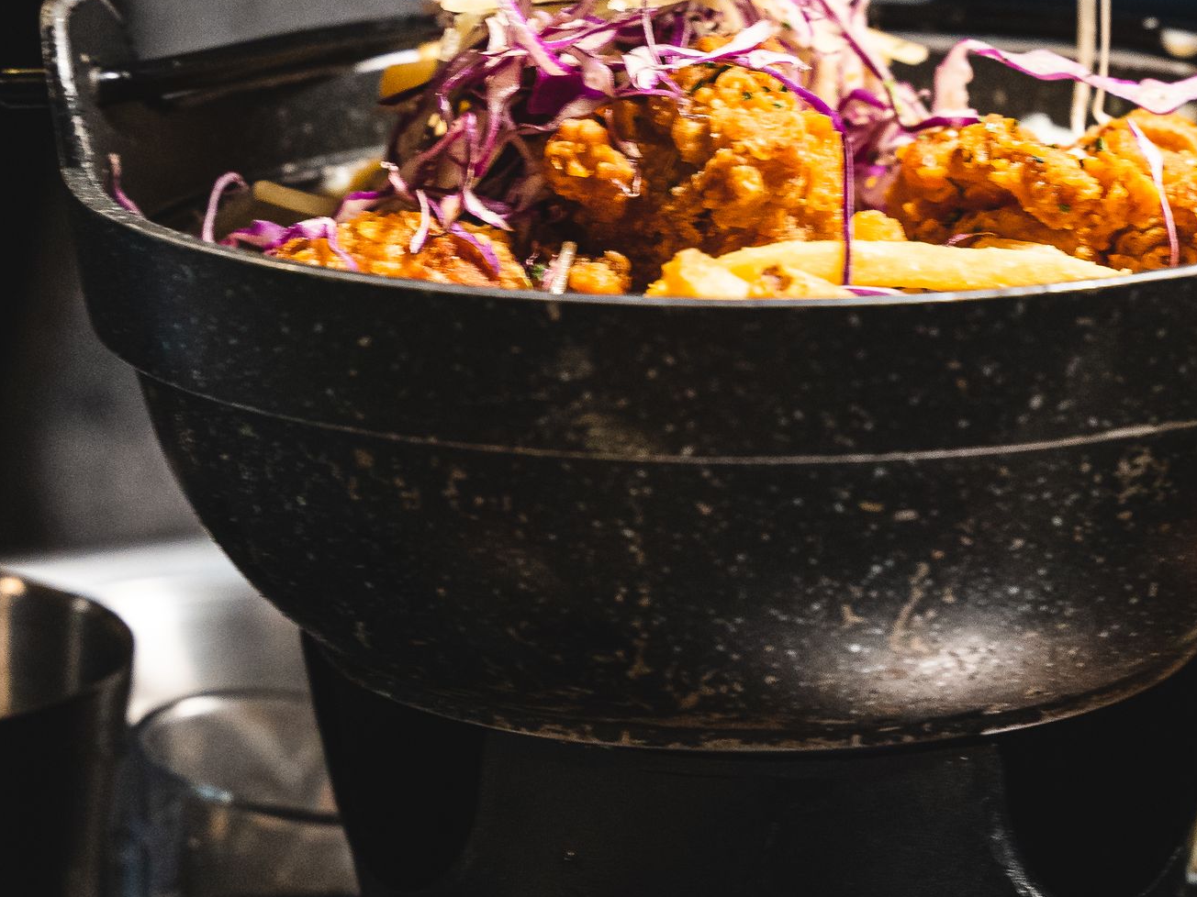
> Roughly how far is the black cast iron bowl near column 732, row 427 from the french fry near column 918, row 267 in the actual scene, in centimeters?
approx 5 centimeters
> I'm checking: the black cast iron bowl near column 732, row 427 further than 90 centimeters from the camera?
Nope.
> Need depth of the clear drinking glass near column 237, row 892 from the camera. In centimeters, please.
I'd estimate 57 centimeters.
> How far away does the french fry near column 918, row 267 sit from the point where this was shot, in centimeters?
It's 46 centimeters away.
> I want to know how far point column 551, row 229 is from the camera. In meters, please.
About 0.50 meters.
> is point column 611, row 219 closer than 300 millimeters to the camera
Nope.
